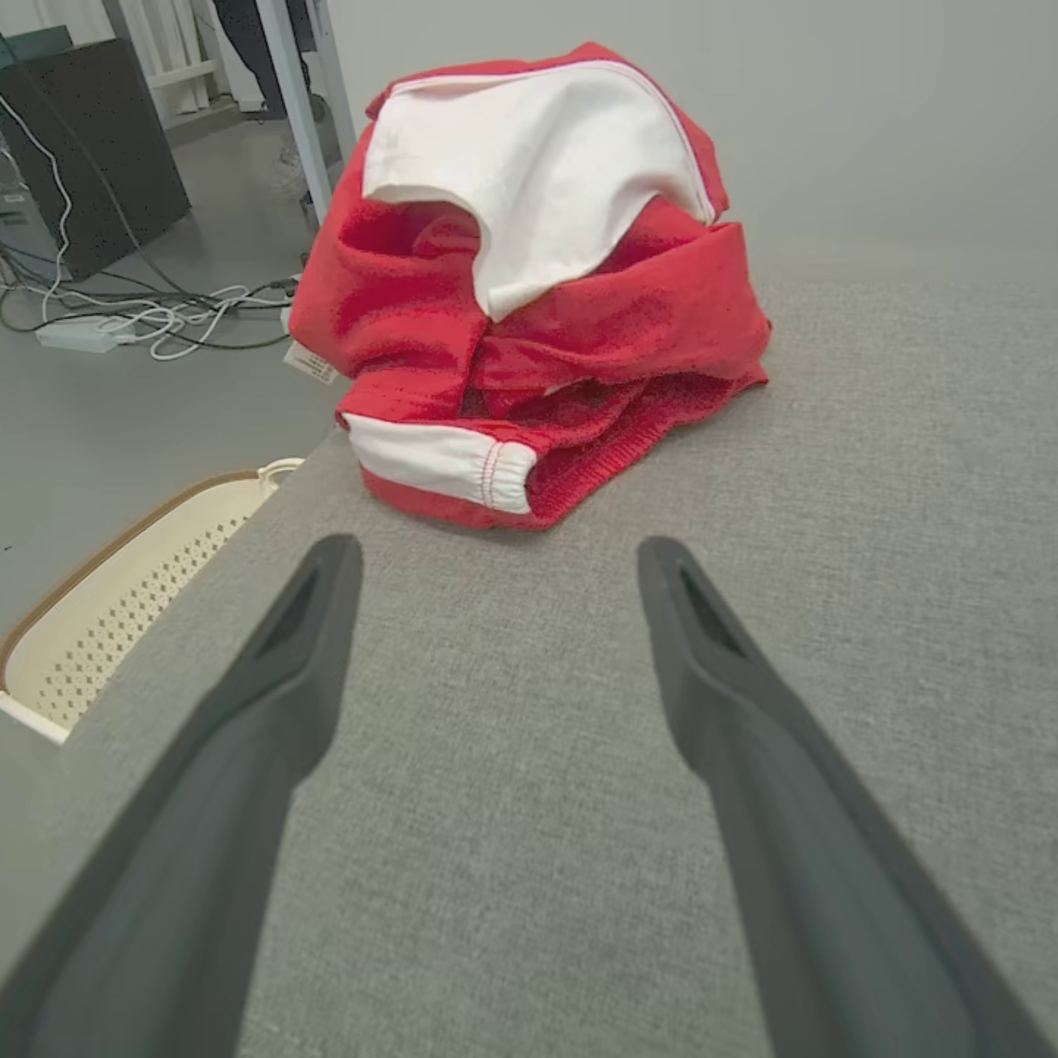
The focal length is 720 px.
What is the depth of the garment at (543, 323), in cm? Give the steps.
Real size ≈ 17.5 cm
Endpoints: (420, 74), (618, 473)
Size in the image = √((618 - 420)² + (473 - 74)²) = 445 px
Depth = focal length × real size / size in the image = 720 × 17.5 / 445 = 28.3 cm
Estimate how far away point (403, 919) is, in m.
0.17
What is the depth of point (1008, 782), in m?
0.17
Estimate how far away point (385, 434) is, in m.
0.26
